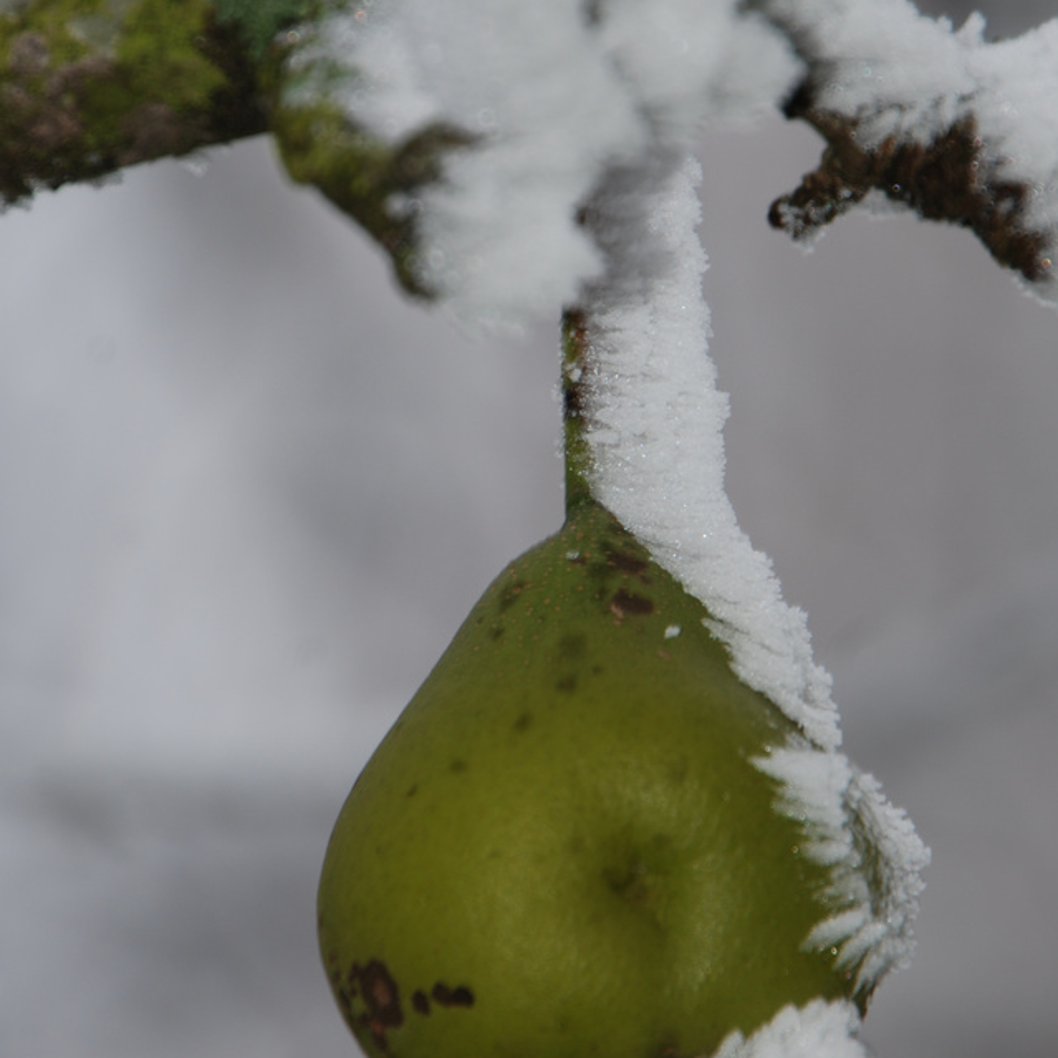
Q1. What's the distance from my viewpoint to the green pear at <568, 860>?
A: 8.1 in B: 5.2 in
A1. B

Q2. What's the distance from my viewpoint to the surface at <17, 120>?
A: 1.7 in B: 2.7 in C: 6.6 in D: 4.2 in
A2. D

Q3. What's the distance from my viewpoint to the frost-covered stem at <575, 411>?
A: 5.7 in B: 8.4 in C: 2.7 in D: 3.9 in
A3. A

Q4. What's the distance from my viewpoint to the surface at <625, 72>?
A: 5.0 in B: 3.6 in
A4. B

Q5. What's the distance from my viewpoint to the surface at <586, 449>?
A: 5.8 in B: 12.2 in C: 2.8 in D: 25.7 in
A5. A

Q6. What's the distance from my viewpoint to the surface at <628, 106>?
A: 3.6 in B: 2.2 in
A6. A

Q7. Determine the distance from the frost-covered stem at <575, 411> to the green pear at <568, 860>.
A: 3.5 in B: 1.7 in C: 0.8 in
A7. B

